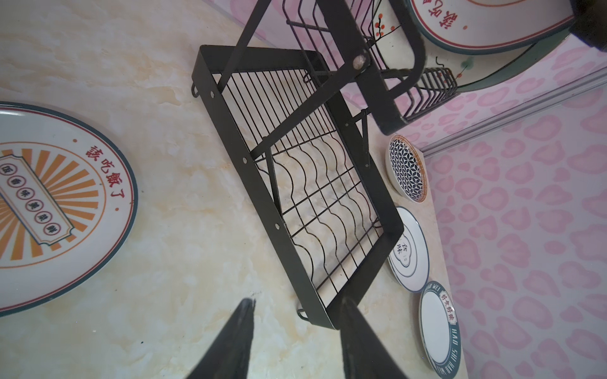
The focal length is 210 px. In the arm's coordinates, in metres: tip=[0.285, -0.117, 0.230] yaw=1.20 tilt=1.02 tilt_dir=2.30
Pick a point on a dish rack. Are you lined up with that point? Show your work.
Dish rack: pixel (296, 192)
Going straight down, the gripper lands at: (188, 293)
Error right in the image ≈ 0.155 m
Error up in the image ≈ 0.156 m
Image right, in the arm's axes = (cos(yaw), sin(yaw)) = (cos(1.20), sin(1.20)) = (0.362, 0.932)
Image up, in the arm's axes = (-sin(yaw), cos(yaw)) = (-0.932, 0.362)
Move = error right * image right + error up * image up = 0.155 * (0.362, 0.932) + 0.156 * (-0.932, 0.362) = (-0.089, 0.201) m
New position = tip + move = (0.285, -0.117) + (-0.089, 0.201) = (0.196, 0.084) m
Distance to move = sqrt((-0.089)^2 + 0.201^2) = 0.220 m
Lined up (within 0.02 m)? 0.220 >= 0.02, so no
